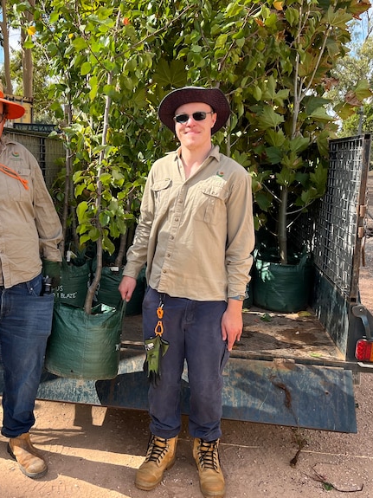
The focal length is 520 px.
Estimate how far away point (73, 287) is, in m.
3.77
